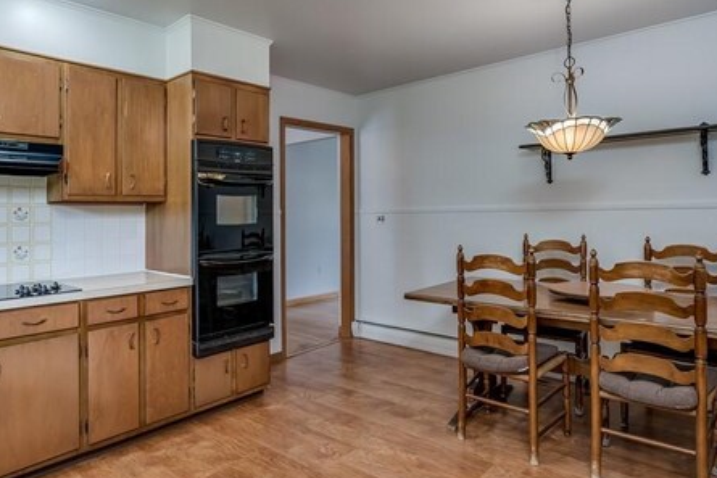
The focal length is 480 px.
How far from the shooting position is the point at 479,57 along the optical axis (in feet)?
13.2

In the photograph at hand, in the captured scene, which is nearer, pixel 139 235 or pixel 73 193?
pixel 73 193

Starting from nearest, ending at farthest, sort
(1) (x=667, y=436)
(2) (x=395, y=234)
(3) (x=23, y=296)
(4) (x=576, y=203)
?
1. (3) (x=23, y=296)
2. (1) (x=667, y=436)
3. (4) (x=576, y=203)
4. (2) (x=395, y=234)

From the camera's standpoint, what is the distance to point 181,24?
3065 mm

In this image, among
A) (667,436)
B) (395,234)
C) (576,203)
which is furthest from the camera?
(395,234)

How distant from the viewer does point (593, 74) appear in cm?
376

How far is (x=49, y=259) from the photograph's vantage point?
9.38ft

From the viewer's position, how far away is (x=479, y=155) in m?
4.38

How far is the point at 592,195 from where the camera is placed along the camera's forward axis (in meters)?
3.80

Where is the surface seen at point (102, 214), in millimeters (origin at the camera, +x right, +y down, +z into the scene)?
(-1731, -165, 3114)

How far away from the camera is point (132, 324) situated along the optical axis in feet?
8.90

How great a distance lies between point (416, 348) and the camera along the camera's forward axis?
478 centimetres

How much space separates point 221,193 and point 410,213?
2254mm

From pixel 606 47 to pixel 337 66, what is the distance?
2.10 m

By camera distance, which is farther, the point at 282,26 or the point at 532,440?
the point at 282,26

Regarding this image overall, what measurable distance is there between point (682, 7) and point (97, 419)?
14.2 feet

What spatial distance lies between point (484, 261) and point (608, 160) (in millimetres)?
1539

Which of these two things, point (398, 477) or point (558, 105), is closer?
point (398, 477)

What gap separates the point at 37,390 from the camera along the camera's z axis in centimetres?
233

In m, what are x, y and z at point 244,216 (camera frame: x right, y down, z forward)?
(-0.80, -0.16, 3.25)

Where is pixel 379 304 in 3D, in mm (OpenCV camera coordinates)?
(208, 693, 5104)

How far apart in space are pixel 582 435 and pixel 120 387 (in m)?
2.72

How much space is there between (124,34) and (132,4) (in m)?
0.26
